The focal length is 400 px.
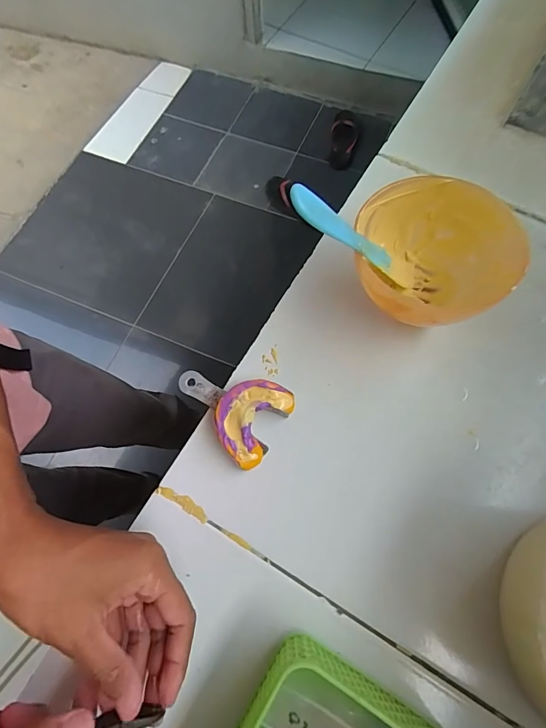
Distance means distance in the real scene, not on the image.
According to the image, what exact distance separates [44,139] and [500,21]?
1.708m

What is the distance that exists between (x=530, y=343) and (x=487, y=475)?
123mm

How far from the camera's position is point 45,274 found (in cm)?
134.1

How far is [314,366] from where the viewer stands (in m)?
0.430

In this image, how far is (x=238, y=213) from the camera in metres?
1.441

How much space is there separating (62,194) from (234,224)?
685mm

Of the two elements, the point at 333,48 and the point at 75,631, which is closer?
the point at 75,631

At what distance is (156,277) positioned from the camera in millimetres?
1359

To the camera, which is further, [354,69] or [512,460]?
[354,69]

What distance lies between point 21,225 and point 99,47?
1012mm

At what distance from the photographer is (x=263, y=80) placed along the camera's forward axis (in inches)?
65.51

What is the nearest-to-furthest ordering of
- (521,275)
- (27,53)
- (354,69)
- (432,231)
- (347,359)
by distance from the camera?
1. (521,275)
2. (432,231)
3. (347,359)
4. (354,69)
5. (27,53)

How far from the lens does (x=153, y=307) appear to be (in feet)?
5.113

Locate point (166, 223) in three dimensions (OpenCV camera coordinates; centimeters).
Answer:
(-38.7, -50.9, 144.7)

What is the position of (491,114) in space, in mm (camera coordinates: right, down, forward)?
(243, -278, 444)

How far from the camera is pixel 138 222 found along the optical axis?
146.7 cm

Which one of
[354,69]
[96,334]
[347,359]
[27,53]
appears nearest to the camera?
[347,359]

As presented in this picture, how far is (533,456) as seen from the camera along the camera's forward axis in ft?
1.022

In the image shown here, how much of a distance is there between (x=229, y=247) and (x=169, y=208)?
0.261 meters

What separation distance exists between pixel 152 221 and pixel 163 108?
57.8cm

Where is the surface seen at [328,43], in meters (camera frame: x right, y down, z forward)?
(0.218, -1.250, 1.557)

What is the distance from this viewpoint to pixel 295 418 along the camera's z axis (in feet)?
1.436

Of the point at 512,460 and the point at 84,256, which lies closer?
the point at 512,460
